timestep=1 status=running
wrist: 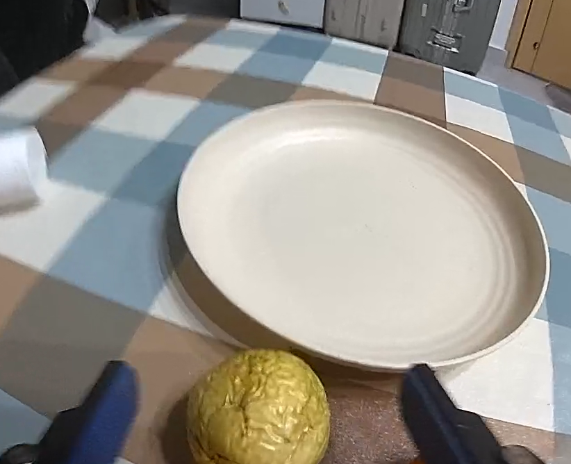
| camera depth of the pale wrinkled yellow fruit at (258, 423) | 113 millimeters |
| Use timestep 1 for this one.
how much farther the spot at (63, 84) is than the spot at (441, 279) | 144 millimeters |
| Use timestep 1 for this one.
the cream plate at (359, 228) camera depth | 232 millimeters |
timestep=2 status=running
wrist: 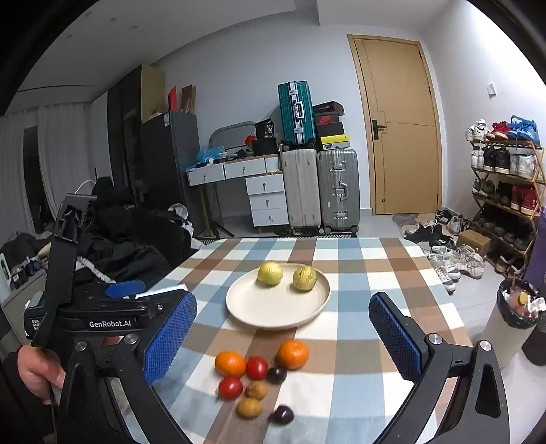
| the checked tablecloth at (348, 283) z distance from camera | 416 millimeters |
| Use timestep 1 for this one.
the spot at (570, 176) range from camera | 312 millimeters |
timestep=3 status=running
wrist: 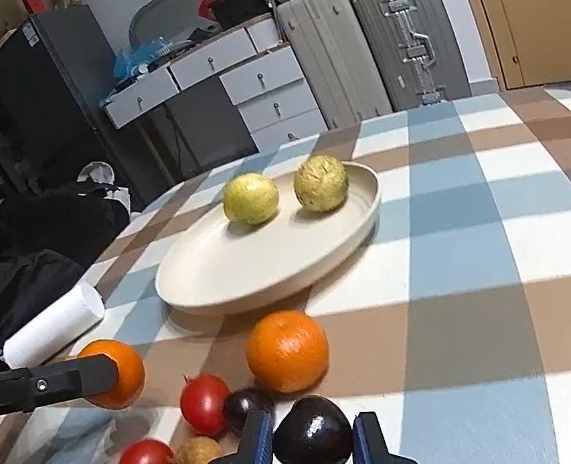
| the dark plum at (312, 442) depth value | 108 millimeters |
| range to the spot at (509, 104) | 439 millimeters |
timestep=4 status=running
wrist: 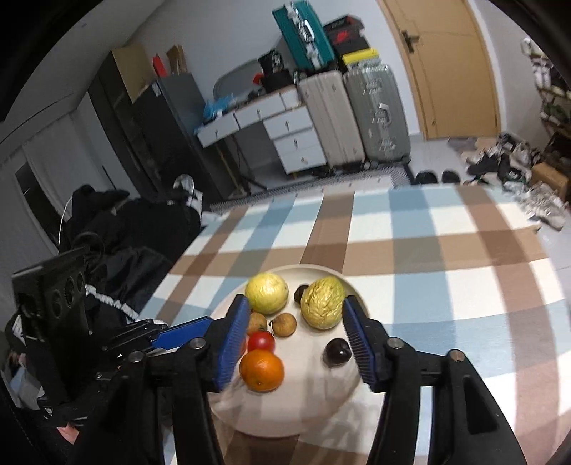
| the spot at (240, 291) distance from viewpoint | 275 millimeters |
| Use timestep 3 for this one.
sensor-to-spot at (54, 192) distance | 927 millimeters |
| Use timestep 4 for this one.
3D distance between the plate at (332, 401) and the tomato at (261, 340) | 90 millimeters |
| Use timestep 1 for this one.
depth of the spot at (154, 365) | 167 millimeters |
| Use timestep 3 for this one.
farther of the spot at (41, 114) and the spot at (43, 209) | The spot at (41, 114) |
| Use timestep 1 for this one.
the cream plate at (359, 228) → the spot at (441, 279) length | 53 millimeters |
